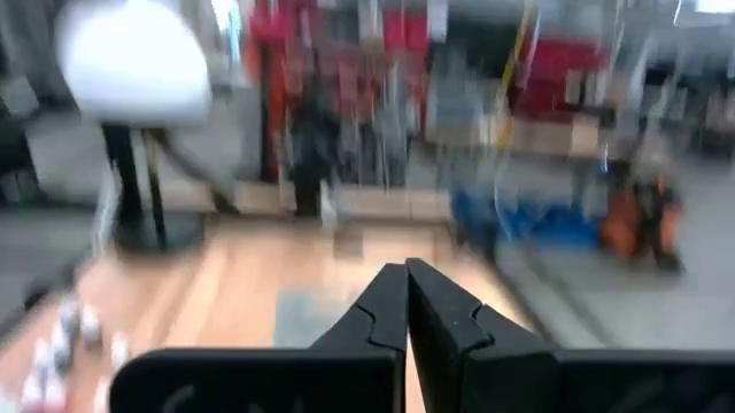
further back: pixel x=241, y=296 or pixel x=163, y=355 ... pixel x=241, y=296
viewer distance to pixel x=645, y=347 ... 178.0 centimeters
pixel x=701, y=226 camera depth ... 329.8 centimeters
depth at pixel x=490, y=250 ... 75.8 centimeters
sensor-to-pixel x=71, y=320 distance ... 47.0 centimeters
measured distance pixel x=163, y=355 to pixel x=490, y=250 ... 77.4 centimeters
